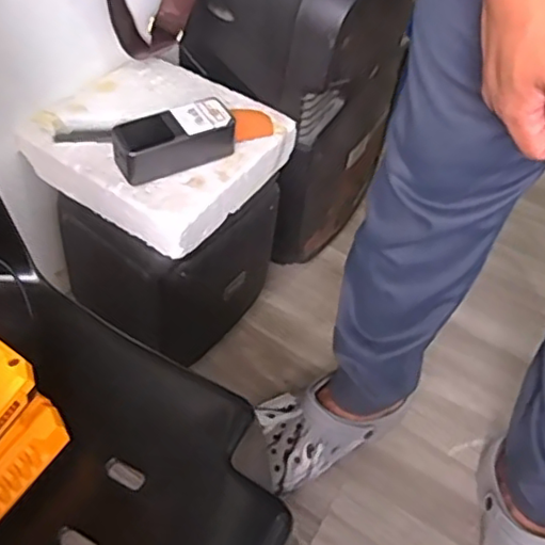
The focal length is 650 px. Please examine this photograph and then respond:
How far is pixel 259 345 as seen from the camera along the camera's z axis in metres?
0.969

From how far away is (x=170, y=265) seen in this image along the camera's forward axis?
723mm

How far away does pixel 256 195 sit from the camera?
79.7cm

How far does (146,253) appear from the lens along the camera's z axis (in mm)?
720

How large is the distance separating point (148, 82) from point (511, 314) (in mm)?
669

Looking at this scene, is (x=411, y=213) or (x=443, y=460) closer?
(x=411, y=213)

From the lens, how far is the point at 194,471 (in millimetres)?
450

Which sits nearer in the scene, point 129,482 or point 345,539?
point 129,482

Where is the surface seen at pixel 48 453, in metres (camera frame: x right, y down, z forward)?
(-0.149, 0.120, 0.436)

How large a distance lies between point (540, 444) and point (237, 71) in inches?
22.25

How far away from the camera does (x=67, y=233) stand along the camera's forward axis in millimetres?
814

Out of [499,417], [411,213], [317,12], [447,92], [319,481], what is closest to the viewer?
[447,92]

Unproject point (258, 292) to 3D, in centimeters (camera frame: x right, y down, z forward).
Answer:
(-2.2, 2.9, 97.9)

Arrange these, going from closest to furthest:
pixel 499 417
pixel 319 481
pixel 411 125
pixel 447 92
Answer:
pixel 447 92
pixel 411 125
pixel 319 481
pixel 499 417

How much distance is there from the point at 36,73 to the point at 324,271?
1.804 ft

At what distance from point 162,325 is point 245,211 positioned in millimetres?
172

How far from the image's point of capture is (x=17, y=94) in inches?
28.14

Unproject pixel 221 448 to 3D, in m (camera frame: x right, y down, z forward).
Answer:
(-0.036, 0.120, 0.456)

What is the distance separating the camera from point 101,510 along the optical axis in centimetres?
43.9

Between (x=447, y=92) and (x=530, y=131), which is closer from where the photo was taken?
(x=530, y=131)

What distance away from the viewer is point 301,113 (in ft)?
2.601

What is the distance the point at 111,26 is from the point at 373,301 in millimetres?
461

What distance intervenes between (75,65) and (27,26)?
89mm
